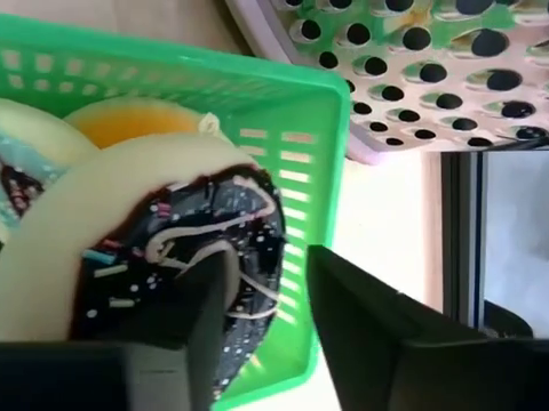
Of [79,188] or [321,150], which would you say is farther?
[321,150]

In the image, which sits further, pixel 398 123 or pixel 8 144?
pixel 398 123

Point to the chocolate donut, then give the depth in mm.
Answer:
(178, 247), 82 mm

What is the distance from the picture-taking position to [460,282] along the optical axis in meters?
0.282

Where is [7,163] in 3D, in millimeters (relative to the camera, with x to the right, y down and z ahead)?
(-64, -10, 83)

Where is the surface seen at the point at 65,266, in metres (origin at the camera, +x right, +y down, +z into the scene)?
(-0.041, 0.012, 0.069)

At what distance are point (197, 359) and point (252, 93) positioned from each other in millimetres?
87

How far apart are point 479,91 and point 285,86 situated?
0.187ft

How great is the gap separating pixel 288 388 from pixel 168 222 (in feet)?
0.327

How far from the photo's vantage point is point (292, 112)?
5.46 inches

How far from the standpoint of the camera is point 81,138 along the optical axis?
0.093 m

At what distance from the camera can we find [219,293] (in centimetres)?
8.5

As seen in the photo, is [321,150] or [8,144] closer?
[8,144]

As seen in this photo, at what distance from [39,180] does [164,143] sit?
0.107ft

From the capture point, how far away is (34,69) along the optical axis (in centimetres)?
8.7

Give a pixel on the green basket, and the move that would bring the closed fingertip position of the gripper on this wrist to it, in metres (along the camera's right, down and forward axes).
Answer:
[315, 195], offset (0.015, -0.021, 0.031)

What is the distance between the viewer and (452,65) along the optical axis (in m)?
0.111

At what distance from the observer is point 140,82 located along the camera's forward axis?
103 mm

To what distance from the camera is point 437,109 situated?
131 millimetres
